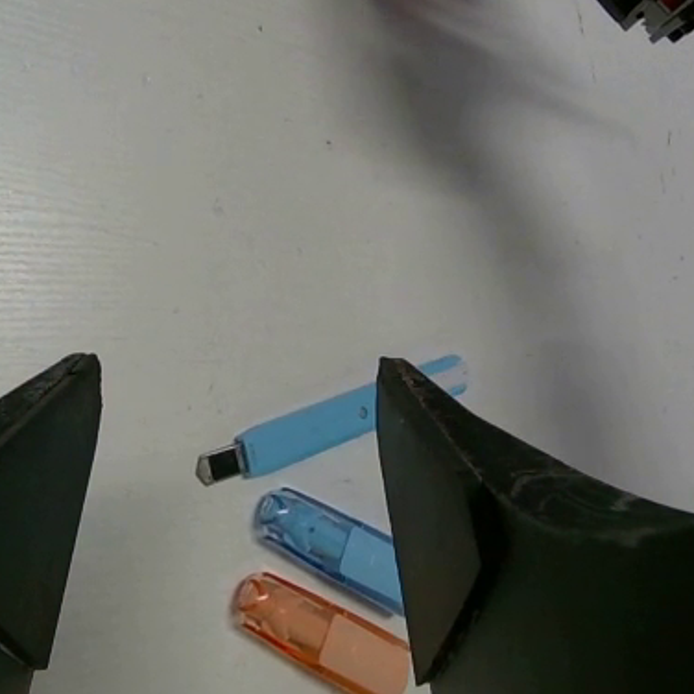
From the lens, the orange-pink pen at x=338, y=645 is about 26.4 centimetres away.
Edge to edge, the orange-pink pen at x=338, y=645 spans 2.4 centimetres.
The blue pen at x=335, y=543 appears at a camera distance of 27.2 centimetres.
